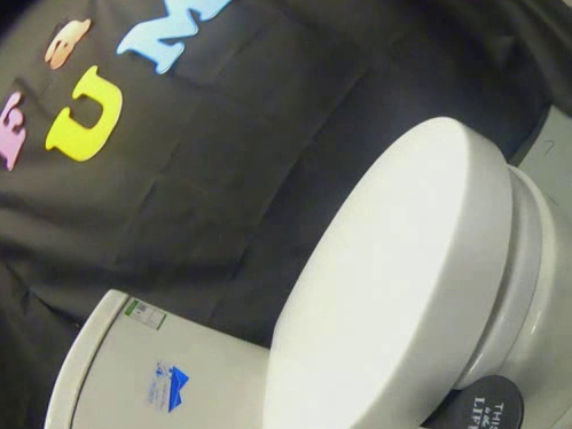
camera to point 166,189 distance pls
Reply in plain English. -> Somewhere near 94.7 centimetres.
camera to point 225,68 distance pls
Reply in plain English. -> Somewhere near 85.9 centimetres.
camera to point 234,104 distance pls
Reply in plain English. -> Somewhere near 88.1 centimetres.
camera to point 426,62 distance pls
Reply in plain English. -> Somewhere near 78.3 centimetres.
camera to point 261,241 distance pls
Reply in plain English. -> Somewhere near 97.7 centimetres.
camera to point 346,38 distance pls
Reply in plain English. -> Somewhere near 80.9 centimetres.
